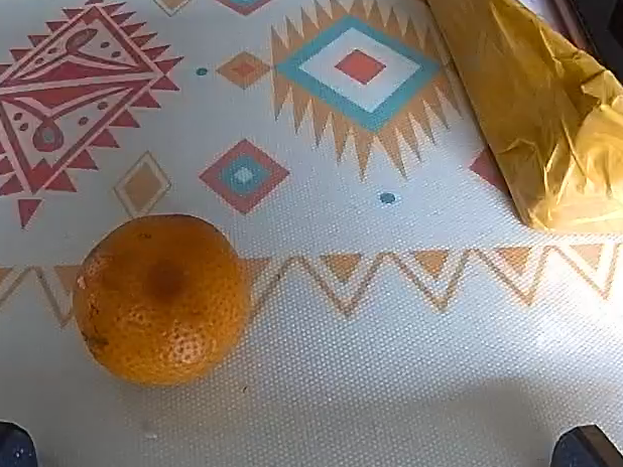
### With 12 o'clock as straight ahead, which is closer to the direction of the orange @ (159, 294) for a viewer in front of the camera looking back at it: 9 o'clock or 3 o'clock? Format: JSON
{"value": "3 o'clock"}

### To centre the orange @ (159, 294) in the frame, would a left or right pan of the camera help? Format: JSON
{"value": "left"}

